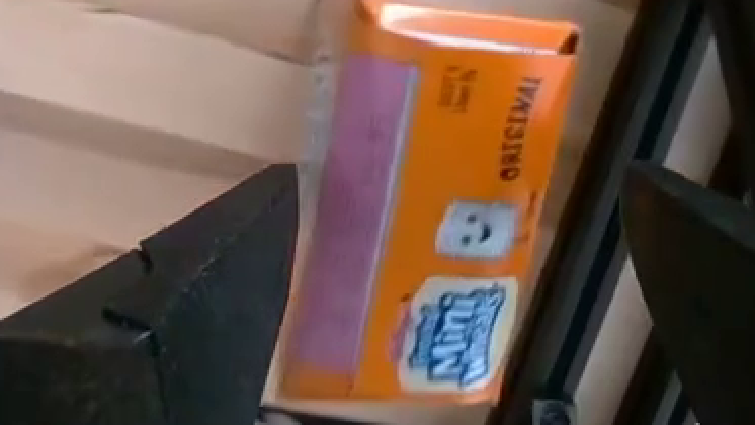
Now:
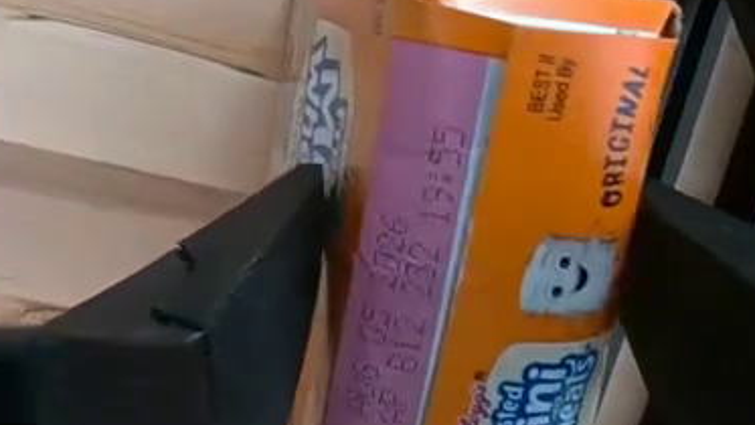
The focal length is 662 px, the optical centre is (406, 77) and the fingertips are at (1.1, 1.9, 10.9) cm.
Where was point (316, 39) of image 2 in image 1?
[322, 36]
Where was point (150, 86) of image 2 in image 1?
[197, 68]
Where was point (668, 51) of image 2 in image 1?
[569, 63]
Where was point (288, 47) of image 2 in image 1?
[313, 37]
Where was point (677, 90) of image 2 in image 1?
[665, 83]
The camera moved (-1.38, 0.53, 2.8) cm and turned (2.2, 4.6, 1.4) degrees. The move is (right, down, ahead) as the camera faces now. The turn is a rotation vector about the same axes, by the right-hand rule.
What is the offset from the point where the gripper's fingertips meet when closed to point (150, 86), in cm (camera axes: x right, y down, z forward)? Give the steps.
Same point in image 1: (197, 68)
Lens distortion: small, but the parallax is too slight for a reliable depth
Depth ≈ 19.1 cm
Right of the camera = (x - centre x) · depth / focal length = (150 - 406) · 19.1 / 662 = -7.4 cm
Down from the camera = (y - centre y) · depth / focal length = (86 - 77) · 19.1 / 662 = 0.3 cm
From the fingertips = (right, down, depth) - fingertips = (-7.4, 0.3, 19.1) - (1.1, 1.9, 10.9) = (-8.5, -1.6, 8.2) cm
Would the fingertips close on that exact spot? no
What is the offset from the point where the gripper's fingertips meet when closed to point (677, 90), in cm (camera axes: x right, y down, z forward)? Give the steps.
Same point in image 1: (665, 83)
Lens distortion: small
Without the rotation = (665, 83) rotated by (-2.2, -4.6, -1.4) degrees = (606, 102)
Disparity in x = 606 - 677 = -71 px
Pixels from centre = 606 - 406 = 200 px
Depth = (focal length · move right - pixels from centre · move ahead) / disparity = (662 · (-1.38) - 200 · 2.8) / (-71) = (-913.56 - 560) / (-71) = -1473.56 / (-71) = 20.8 cm
Right of the camera = (x - centre x) · depth / focal length = (677 - 406) · 20.8 / 662 = 8.5 cm
Down from the camera = (y - centre y) · depth / focal length = (90 - 77) · 20.8 / 662 = 0.4 cm
From the fingertips = (right, down, depth) - fingertips = (8.5, 0.4, 20.8) - (1.1, 1.9, 10.9) = (7.4, -1.5, 9.9) cm
Would the fingertips close on that exact spot? no
